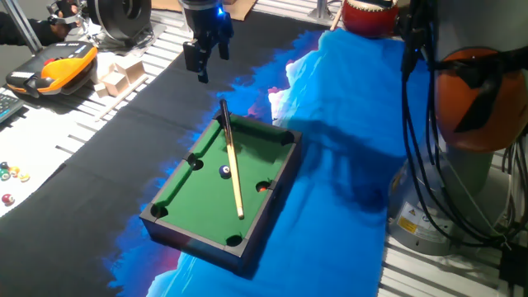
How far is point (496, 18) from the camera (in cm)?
43.4
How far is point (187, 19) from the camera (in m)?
0.718
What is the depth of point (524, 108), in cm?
46.2
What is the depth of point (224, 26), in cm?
81.1
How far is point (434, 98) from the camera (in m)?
0.521
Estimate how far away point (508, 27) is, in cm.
43.4
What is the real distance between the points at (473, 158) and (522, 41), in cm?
15.7
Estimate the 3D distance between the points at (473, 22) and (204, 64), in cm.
48.5
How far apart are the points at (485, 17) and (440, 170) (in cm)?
29.3
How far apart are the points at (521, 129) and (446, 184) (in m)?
0.197
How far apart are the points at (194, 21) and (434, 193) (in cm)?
53.4
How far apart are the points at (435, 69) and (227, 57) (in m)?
0.471
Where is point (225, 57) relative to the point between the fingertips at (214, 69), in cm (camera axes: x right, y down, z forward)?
2.1, -3.2, 2.0
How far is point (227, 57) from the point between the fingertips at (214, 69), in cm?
4.4
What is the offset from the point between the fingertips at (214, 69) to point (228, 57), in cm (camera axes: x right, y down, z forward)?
2.7, -3.1, 1.6
